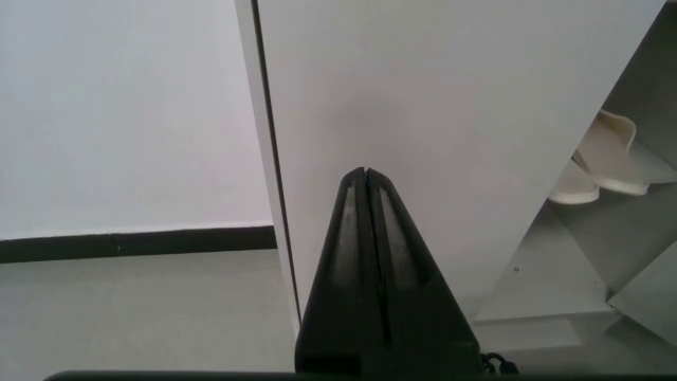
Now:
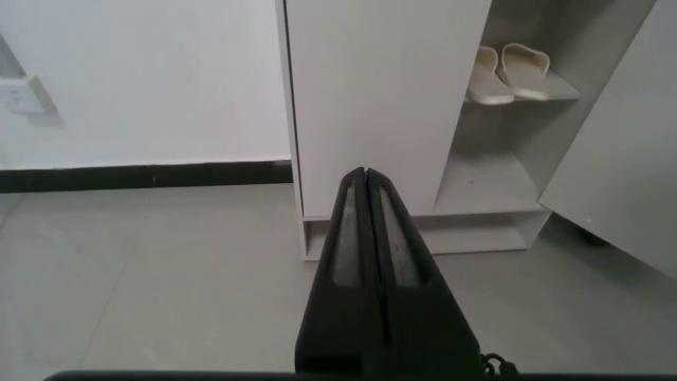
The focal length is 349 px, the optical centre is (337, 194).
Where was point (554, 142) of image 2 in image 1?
[636, 230]
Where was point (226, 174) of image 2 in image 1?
[206, 241]
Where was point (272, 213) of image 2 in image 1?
[261, 294]
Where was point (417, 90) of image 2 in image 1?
[468, 204]
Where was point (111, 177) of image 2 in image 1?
[64, 246]
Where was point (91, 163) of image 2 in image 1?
[38, 231]
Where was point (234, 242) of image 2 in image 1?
[213, 339]
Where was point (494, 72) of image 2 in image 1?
hidden
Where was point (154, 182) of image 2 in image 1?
[118, 251]
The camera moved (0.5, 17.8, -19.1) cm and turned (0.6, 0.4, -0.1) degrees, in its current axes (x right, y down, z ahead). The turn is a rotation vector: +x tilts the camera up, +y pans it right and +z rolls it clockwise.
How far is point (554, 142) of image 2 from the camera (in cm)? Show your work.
Match in image 1: (636, 230)
Lens distortion: small
Without the rotation = (636, 230) rotated by (-0.6, -0.4, 0.1) degrees = (632, 234)
Parallax in y = 234 − 142 = 92 px
Pixels from centre = 234 − 194 = 40 px
Depth = (focal length × move down − pixels from centre × move ahead) / parallax = (349 × 17.8 − 40 × (-19.1)) / 92 = (6212.2 − (-764)) / 92 = 6976.2 / 92 = 75.8 cm
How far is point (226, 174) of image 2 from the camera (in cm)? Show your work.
Match in image 1: (206, 241)
Lens distortion: small
Without the rotation = (206, 241) rotated by (-0.6, -0.4, 0.1) degrees = (203, 245)
Parallax in y = 245 − 174 = 71 px
Pixels from centre = 245 − 194 = 51 px
Depth = (focal length × move down − pixels from centre × move ahead) / parallax = (349 × 17.8 − 51 × (-19.1)) / 71 = (6212.2 − (-974.1)) / 71 = 7186.3 / 71 = 101.2 cm
